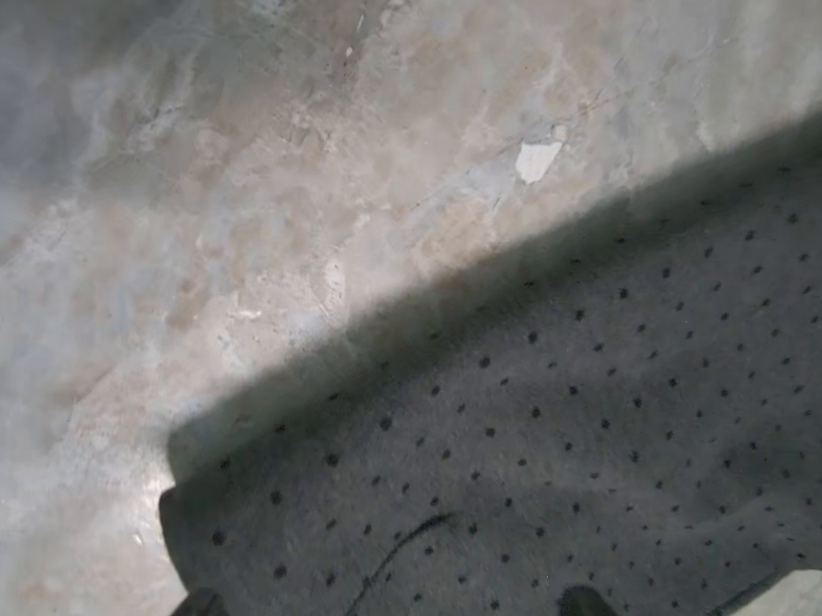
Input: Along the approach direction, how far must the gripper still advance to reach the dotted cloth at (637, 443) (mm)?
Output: About 116 millimetres.
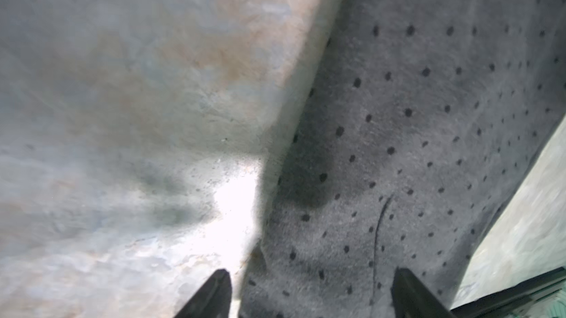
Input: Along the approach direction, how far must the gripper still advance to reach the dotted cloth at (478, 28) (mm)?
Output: About 75 millimetres.
